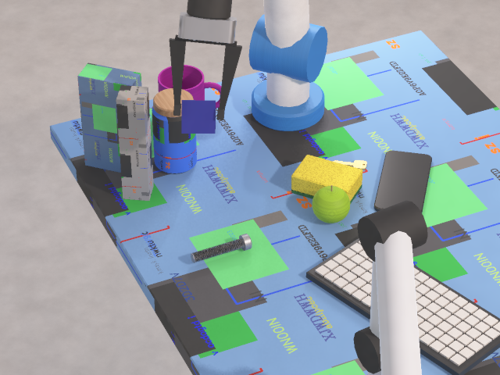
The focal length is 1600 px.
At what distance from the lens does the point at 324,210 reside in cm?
249.0

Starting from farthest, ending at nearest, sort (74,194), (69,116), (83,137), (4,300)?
(69,116)
(74,194)
(4,300)
(83,137)

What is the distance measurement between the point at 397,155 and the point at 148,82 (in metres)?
1.77

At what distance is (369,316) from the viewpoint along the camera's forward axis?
2.34 m

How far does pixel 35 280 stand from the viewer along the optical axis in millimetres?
3692

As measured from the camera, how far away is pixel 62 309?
142.29 inches

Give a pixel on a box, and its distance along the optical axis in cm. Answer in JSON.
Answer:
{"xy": [102, 112], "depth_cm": 256.4}

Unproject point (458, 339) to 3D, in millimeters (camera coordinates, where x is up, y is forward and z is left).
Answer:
(-217, 2288, -299)

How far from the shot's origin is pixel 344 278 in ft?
7.86

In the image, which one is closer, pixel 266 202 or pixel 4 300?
pixel 266 202

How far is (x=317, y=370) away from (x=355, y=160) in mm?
495

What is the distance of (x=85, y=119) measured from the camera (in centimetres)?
258.5

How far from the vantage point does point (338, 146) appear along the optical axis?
2.68 meters

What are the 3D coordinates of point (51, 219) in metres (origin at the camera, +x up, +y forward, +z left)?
(-0.077, 3.870, 0.481)

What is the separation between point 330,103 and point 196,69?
24.3cm

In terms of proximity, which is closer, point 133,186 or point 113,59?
point 133,186

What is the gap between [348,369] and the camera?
226.6 centimetres

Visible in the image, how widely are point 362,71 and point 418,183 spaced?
346 millimetres

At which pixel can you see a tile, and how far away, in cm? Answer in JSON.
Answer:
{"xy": [198, 116], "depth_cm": 237.2}
